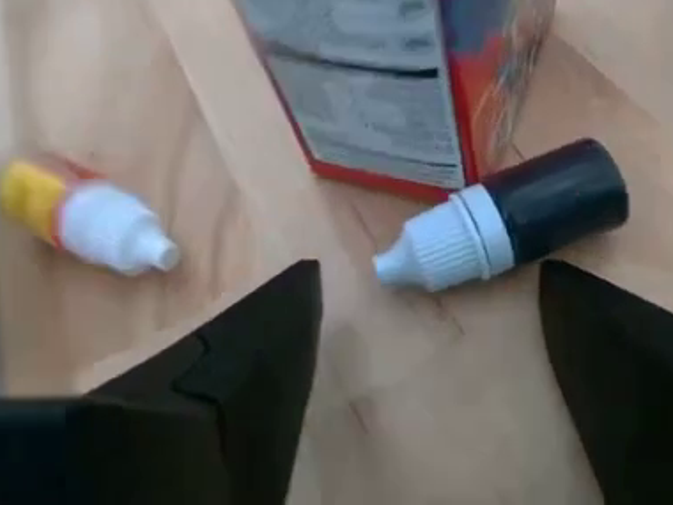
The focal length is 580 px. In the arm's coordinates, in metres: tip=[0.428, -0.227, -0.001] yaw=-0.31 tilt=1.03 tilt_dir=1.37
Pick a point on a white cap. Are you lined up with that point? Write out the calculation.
White cap: pixel (450, 248)
Spot straight below the gripper: (434, 291)
Offset right in the picture ≈ 0.005 m
Offset up in the picture ≈ 0.001 m
Picture right, in the arm's axes = (cos(yaw), sin(yaw)) = (cos(-0.31), sin(-0.31)) = (0.952, -0.305)
Picture up, in the arm's axes = (-sin(yaw), cos(yaw)) = (0.305, 0.952)
Move = offset right · picture right + offset up · picture up = 0.005 · (0.952, -0.305) + 0.001 · (0.305, 0.952) = (0.005, -0.001) m
Target = tip + move = (0.428, -0.227) + (0.005, -0.001) = (0.433, -0.228) m
Length of the move = √(0.005² + (-0.001)²) = 0.005 m
Lined up (within 0.02 m)? 0.005 < 0.02, so yes
